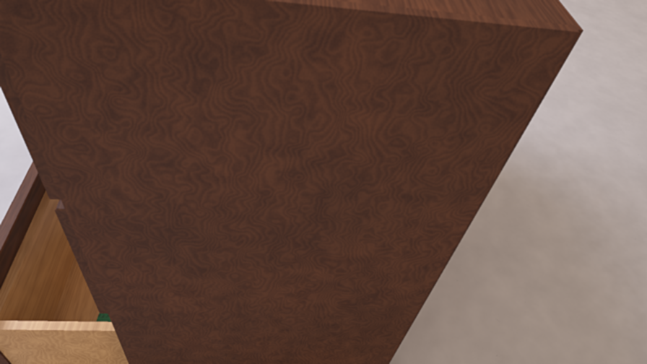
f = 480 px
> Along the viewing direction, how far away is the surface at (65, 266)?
54.1 cm.
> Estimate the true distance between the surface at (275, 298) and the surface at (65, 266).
31.3 cm.
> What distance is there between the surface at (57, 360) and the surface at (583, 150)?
85.6 cm.
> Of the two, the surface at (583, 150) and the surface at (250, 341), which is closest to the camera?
The surface at (250, 341).
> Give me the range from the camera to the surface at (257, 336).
40.9 cm.
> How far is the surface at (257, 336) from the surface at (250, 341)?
1.1 cm.
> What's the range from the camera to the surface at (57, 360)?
44.8 cm.
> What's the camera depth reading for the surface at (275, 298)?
36.2 cm.
